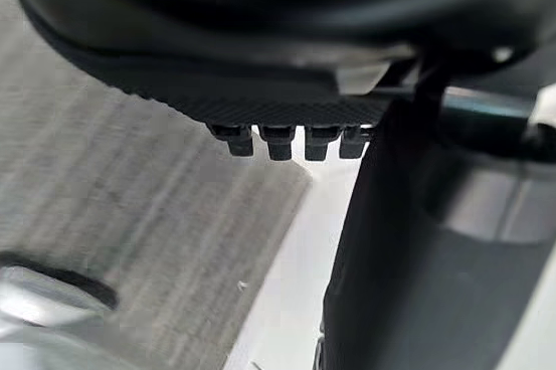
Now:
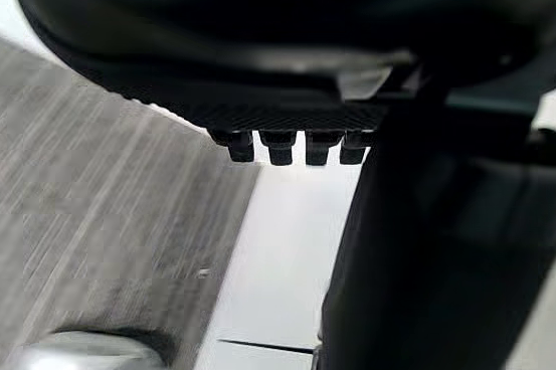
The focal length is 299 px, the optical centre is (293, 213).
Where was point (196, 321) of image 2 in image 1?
[229, 329]
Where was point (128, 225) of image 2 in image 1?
[181, 232]
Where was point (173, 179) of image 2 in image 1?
[228, 188]
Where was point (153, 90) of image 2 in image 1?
on the gripper
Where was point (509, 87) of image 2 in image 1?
on the gripper
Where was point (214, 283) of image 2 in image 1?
[251, 297]
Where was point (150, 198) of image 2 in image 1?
[204, 206]
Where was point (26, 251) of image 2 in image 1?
[86, 249]
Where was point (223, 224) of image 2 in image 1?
[267, 239]
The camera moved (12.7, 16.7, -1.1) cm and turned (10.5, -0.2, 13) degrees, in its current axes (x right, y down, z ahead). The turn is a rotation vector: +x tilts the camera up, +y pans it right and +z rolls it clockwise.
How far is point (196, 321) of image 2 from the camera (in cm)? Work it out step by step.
In image 1: (229, 329)
Lens distortion: small
Without the rotation = (229, 329) rotated by (-10.5, 0.2, -13) degrees = (261, 410)
Parallax in y = 410 - 321 = 89 px
Pixels from centre = 410 - 213 = 197 px
Depth = (focal length · move down - pixels from centre · move ahead) / parallax = (299 · 16.7 - 197 · (-1.1)) / 89 = (4993.3 - (-216.7)) / 89 = 5210 / 89 = 58.5 cm
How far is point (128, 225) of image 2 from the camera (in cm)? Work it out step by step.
In image 1: (181, 232)
Lens distortion: small
Without the rotation = (181, 232) rotated by (-10.5, 0.2, -13) degrees = (192, 314)
Parallax in y = 314 - 225 = 89 px
Pixels from centre = 314 - 213 = 101 px
Depth = (focal length · move down - pixels from centre · move ahead) / parallax = (299 · 16.7 - 101 · (-1.1)) / 89 = (4993.3 - (-111.1)) / 89 = 5104.4 / 89 = 57.4 cm
